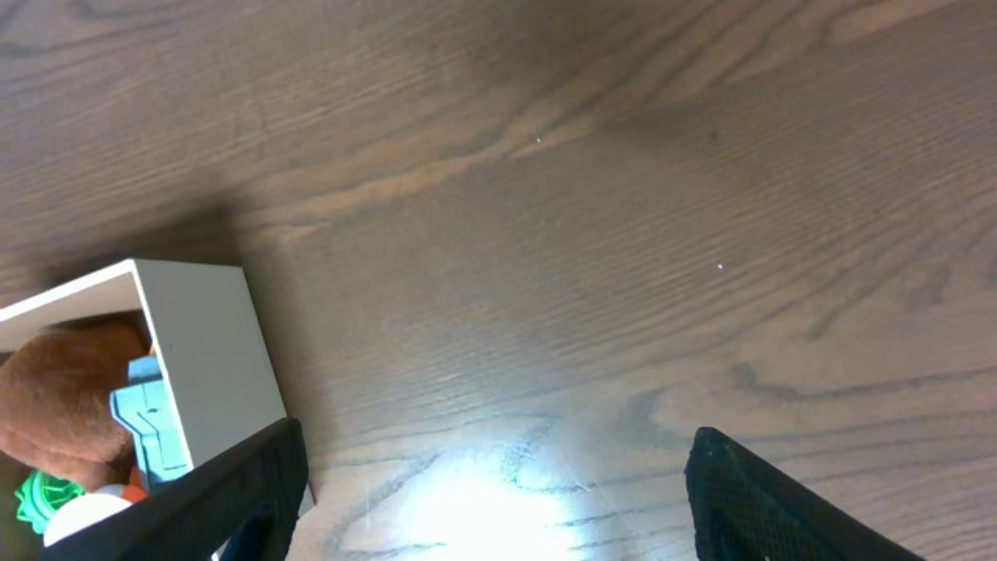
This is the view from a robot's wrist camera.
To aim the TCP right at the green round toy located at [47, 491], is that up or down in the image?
down
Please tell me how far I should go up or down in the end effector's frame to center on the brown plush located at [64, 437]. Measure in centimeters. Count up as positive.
-14.4
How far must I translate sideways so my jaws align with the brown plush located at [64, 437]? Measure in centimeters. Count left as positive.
+26.3
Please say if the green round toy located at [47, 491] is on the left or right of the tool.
left
